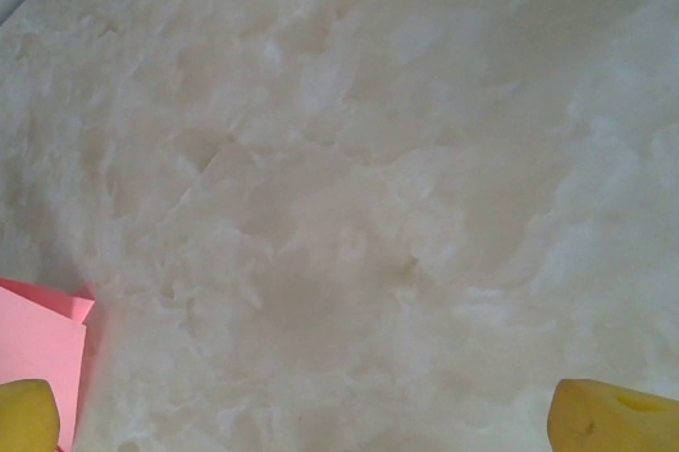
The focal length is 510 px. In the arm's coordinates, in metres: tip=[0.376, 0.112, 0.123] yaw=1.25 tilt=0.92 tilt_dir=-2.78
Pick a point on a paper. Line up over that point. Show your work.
Paper: at (32, 345)
Where the gripper would land: (503, 365)
Gap right in the picture ≈ -0.321 m
Gap up in the picture ≈ 0.001 m
Picture right, in the arm's axes = (cos(yaw), sin(yaw)) = (cos(1.25), sin(1.25)) = (0.315, 0.949)
Picture up, in the arm's axes = (-sin(yaw), cos(yaw)) = (-0.949, 0.315)
Move = gap right × picture right + gap up × picture up = -0.321 × (0.315, 0.949) + 0.001 × (-0.949, 0.315) = (-0.102, -0.304) m
New position = tip + move = (0.376, 0.112) + (-0.102, -0.304) = (0.274, -0.192) m
Length of the move = √((-0.102)² + (-0.304)²) = 0.321 m
Lined up to begin with (within 0.02 m)? 0.321 ≥ 0.02, so no
